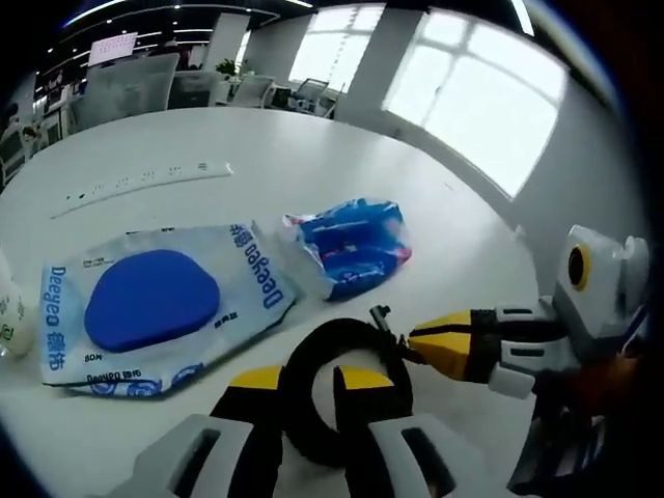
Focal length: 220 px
Quick sanity check: the surface at [143, 196] more than 40 centimetres out from the camera?
[A] Yes [B] No
B
Quick sanity check: the surface at [171, 158] more than 60 centimetres out from the camera?
[A] No [B] Yes
A
Quick sanity check: the surface at [202, 389] more than 20 centimetres out from the camera?
[A] Yes [B] No
B
Quick sanity check: the surface at [204, 190] more than 10 centimetres out from the camera?
[A] Yes [B] No
A
Quick sanity check: the surface at [249, 181] more than 20 centimetres out from the camera?
[A] Yes [B] No
A
Quick sanity check: the surface at [495, 346] more than 4 centimetres out from the camera?
[A] Yes [B] No
A
So how far away from us is the surface at [417, 82] in this picture?
[A] 159.5 centimetres [B] 41.1 centimetres [C] 81.0 centimetres
A
If I drew a straight line from the surface at [143, 196] to the surface at [495, 346], how long would it be?
[A] 173.2 centimetres [B] 79.9 centimetres [C] 375.6 centimetres [D] 36.8 centimetres
D
